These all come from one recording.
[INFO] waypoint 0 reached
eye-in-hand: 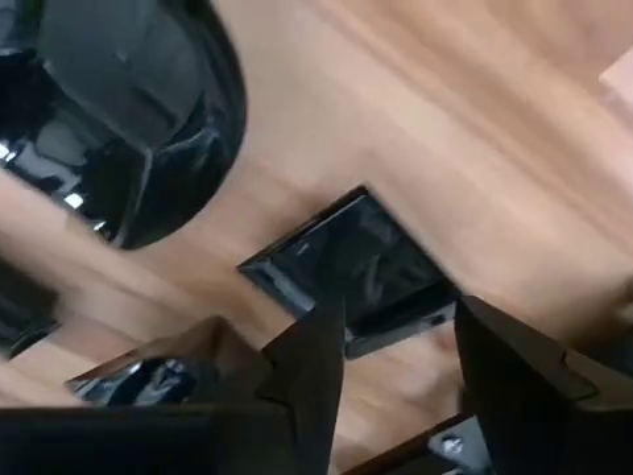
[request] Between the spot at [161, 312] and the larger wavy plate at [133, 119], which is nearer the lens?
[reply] The larger wavy plate at [133, 119].
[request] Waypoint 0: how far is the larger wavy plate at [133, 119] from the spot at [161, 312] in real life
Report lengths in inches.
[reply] 4.8 inches.
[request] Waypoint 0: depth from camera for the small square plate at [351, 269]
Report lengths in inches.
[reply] 5.8 inches.
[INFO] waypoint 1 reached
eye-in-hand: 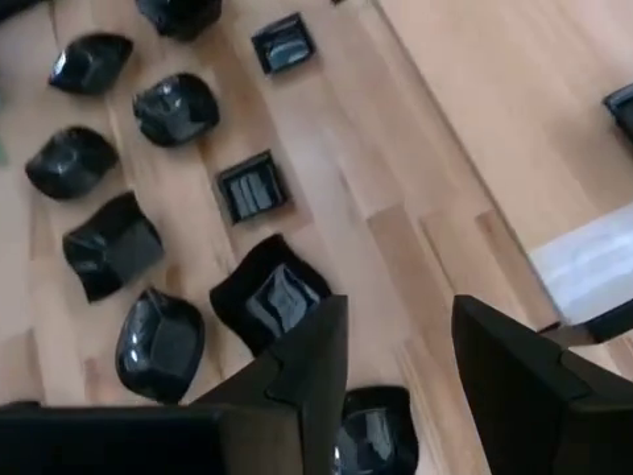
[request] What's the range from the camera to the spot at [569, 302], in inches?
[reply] 8.2 inches.
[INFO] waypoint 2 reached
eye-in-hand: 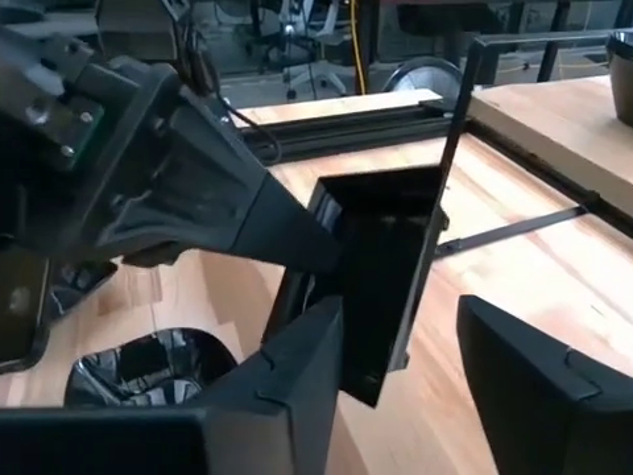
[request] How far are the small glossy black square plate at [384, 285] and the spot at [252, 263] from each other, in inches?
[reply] 9.8 inches.
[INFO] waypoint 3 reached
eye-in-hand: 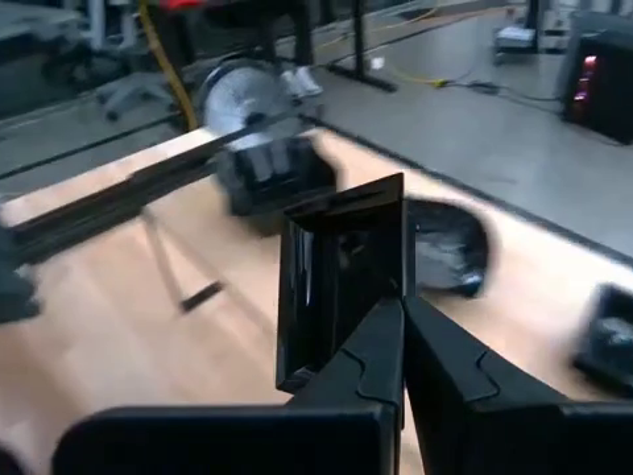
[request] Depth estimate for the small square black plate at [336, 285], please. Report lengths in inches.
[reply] 5.3 inches.
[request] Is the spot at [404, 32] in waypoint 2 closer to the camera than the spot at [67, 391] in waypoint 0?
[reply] Nope.
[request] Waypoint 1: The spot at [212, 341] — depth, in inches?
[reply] 16.2 inches.
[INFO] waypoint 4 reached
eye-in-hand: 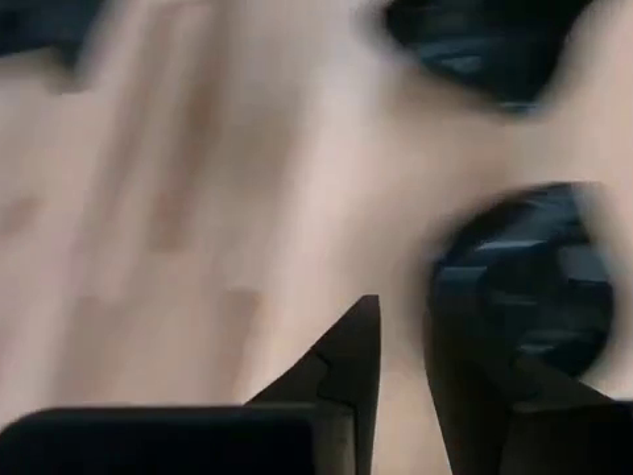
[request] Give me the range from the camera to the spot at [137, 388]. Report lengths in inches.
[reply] 13.9 inches.
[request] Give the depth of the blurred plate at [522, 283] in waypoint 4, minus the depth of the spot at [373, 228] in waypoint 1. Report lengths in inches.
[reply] -9.0 inches.
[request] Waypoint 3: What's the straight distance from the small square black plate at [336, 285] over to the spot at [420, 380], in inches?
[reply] 2.3 inches.
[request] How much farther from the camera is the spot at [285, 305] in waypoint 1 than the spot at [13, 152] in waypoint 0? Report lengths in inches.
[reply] 10.0 inches.
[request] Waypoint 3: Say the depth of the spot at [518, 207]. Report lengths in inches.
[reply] 77.6 inches.
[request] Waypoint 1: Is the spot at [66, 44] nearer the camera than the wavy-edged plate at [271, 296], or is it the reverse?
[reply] The wavy-edged plate at [271, 296].
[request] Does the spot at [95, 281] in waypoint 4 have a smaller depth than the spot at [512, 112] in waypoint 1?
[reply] Nope.
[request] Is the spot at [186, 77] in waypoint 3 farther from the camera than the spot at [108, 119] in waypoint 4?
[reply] Yep.
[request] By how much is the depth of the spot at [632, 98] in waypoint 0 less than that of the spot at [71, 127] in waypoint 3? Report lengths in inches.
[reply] 119.6 inches.
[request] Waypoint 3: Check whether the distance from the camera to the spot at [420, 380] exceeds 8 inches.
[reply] Nope.
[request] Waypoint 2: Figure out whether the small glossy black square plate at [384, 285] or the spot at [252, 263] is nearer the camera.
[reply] The small glossy black square plate at [384, 285].
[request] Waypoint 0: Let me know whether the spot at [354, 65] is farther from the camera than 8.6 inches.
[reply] Nope.
